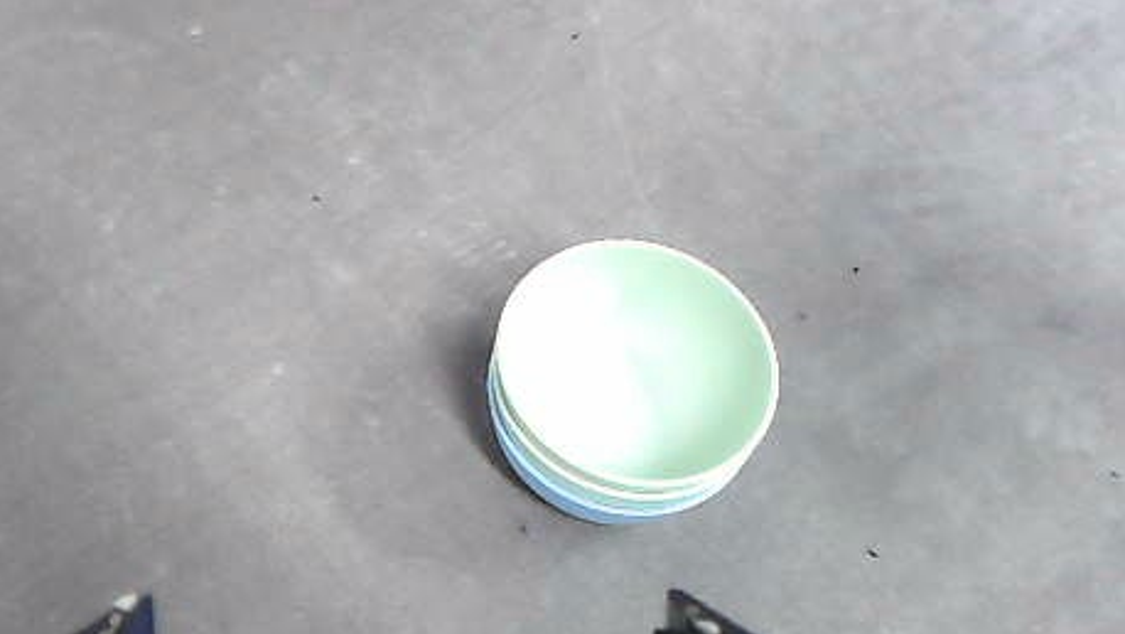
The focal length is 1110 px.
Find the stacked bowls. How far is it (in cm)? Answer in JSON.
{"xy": [634, 382], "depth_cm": 63.2}
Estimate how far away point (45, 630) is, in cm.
54.0
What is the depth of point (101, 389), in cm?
60.9
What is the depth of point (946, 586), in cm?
58.3
